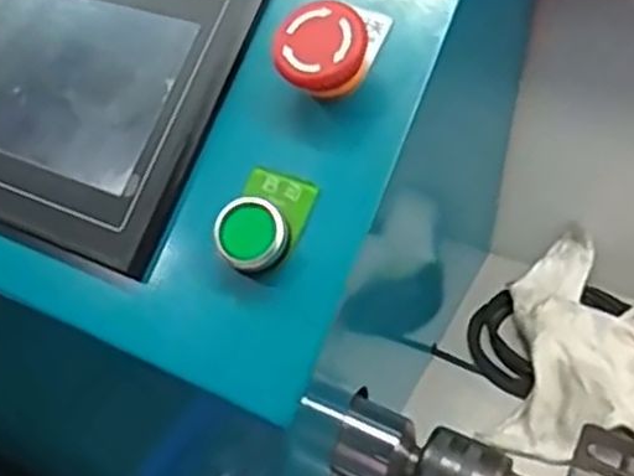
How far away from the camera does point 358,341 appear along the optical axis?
530 mm

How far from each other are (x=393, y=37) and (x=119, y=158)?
12.9 centimetres

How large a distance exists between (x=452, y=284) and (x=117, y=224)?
11.24 inches

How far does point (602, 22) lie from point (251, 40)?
225 mm

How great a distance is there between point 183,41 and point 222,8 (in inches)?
0.91

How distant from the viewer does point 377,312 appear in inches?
21.54

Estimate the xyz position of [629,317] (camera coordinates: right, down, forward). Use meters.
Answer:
(0.181, 0.045, 0.533)

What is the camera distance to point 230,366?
327 mm

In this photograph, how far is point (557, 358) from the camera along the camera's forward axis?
1.641ft

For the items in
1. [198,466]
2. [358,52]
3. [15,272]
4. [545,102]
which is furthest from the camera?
[545,102]

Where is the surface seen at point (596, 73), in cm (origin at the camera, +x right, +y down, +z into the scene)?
(15.9, -9.7, 50.5)

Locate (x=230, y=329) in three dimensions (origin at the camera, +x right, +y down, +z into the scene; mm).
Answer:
(-35, 35, 331)

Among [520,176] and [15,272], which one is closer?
[15,272]

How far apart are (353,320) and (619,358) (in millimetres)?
150

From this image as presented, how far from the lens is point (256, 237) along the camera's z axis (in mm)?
324

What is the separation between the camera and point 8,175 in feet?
1.242

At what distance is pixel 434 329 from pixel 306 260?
0.239 m

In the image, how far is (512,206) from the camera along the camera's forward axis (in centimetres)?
57.5

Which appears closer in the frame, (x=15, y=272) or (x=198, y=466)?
(x=15, y=272)

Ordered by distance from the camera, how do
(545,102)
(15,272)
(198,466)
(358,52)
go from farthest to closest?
(545,102)
(198,466)
(15,272)
(358,52)

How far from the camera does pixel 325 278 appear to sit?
0.329 m

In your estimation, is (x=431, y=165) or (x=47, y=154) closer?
(x=47, y=154)

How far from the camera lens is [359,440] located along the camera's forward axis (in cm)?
38.3
